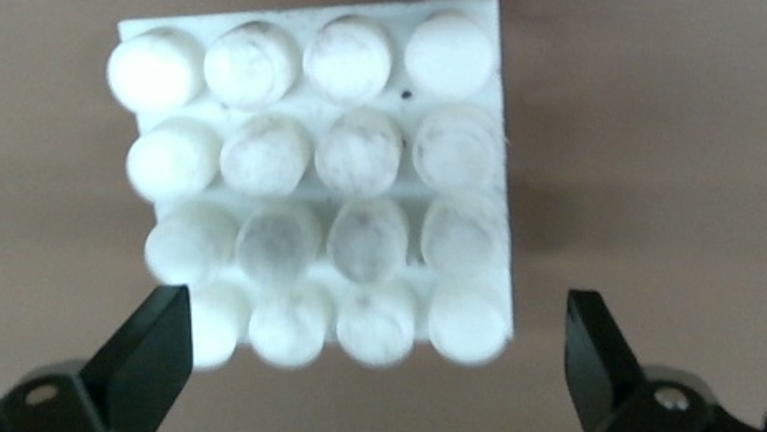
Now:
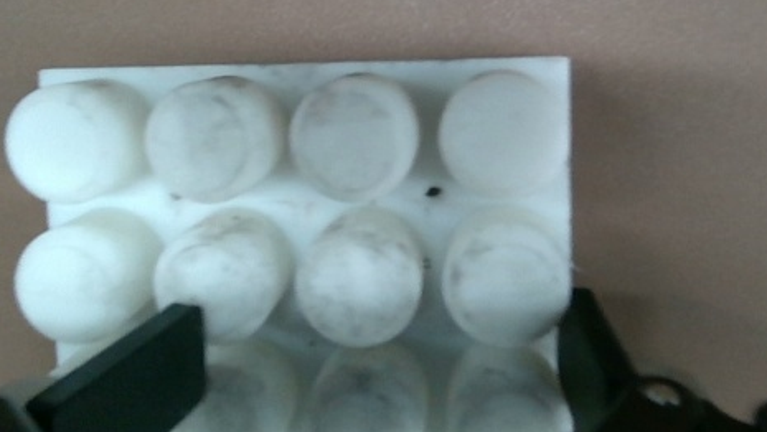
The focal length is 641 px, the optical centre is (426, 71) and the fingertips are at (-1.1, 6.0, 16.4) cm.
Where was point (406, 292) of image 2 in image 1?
[389, 164]
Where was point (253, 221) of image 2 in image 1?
[282, 121]
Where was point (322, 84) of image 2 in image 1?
[322, 26]
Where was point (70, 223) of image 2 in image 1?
[158, 127]
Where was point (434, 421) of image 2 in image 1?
[412, 244]
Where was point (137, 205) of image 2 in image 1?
[202, 114]
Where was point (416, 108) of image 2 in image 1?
[388, 40]
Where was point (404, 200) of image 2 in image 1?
[386, 101]
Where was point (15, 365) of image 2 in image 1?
[133, 218]
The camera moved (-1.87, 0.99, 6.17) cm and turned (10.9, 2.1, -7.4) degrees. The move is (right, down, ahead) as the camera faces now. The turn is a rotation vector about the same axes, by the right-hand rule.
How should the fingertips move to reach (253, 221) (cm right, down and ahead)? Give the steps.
Same point in image 1: (282, 121)
Lens distortion: too large to triangulate
Depth by eye: about 14.9 cm
Right of the camera = (x - centre x) * depth / focal length = (253 - 426) * 14.9 / 641 = -4.0 cm
Down from the camera = (y - centre y) * depth / focal length = (221 - 71) * 14.9 / 641 = 3.5 cm
Offset = (right, down, depth) - fingertips = (-4.0, 3.5, 14.9) - (-1.1, 6.0, 16.4) = (-2.9, -2.5, -1.5) cm
Between the fingers? no
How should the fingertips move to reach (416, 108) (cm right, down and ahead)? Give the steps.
Same point in image 1: (388, 40)
Lens distortion: small
With the camera's turn undone = (388, 40) rotated by (-10.9, -2.1, 7.4) degrees = (360, 156)
Disparity in x = 360 - 416 = -56 px
Pixels from centre = 360 - 426 = -66 px
Depth = (focal length * move right - pixels from centre * move ahead) / disparity = (641 * (-1.87) - (-66) * 6.17) / (-56) = (-1198.67 - (-407.22)) / (-56) = -791.45 / (-56) = 14.1 cm
Right of the camera = (x - centre x) * depth / focal length = (416 - 426) * 14.1 / 641 = -0.2 cm
Down from the camera = (y - centre y) * depth / focal length = (108 - 71) * 14.1 / 641 = 0.8 cm
Offset = (right, down, depth) - fingertips = (-0.2, 0.8, 14.1) - (-1.1, 6.0, 16.4) = (0.9, -5.2, -2.3) cm
Between the fingers? no
